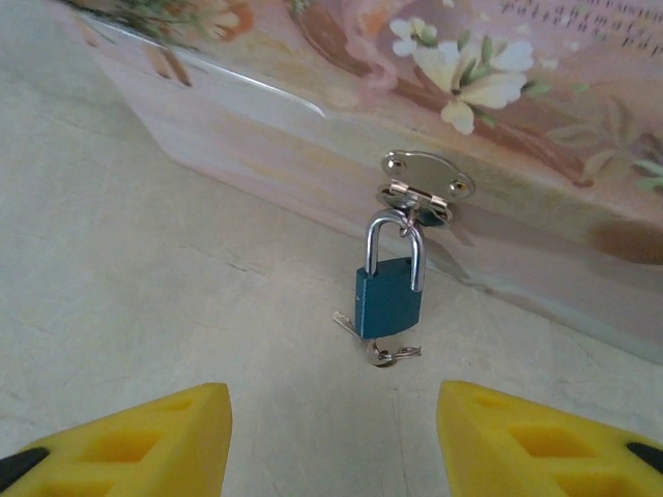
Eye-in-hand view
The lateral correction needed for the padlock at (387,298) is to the right.
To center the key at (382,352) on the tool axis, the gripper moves 0.020 m to the right and 0.032 m down.
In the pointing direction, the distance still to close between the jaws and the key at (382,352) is 0.055 m.
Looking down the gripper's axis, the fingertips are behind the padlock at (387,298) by 0.048 m.
